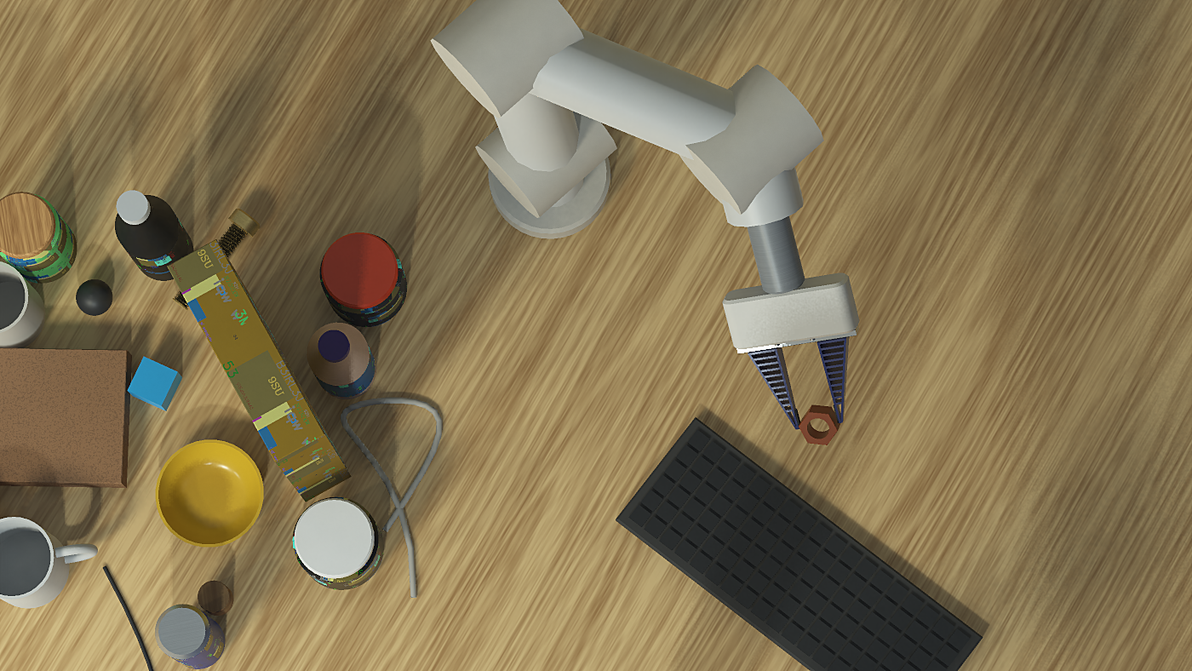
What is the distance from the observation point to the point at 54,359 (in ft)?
11.863

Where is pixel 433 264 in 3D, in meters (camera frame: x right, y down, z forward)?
(-0.163, -0.072, 3.664)

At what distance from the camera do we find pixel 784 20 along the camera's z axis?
3701 mm

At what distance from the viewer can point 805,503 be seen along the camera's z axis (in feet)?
11.825

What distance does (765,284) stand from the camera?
10.912 feet

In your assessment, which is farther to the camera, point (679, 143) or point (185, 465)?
point (185, 465)

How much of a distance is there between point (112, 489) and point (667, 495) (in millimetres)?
554

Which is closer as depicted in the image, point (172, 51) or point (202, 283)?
point (202, 283)

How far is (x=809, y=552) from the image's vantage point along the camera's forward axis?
359.3 cm

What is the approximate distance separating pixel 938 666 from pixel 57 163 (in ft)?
3.349

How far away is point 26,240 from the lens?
353.4 cm

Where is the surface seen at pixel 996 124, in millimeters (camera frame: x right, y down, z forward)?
(406, -213, 3680)

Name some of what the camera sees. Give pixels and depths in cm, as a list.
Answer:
- bowl [209, 493]: 362.4 cm
- block [155, 383]: 360.9 cm

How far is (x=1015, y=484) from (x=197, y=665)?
2.715ft

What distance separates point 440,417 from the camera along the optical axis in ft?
11.920

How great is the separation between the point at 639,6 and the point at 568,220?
243 millimetres

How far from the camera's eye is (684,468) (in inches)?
142.08
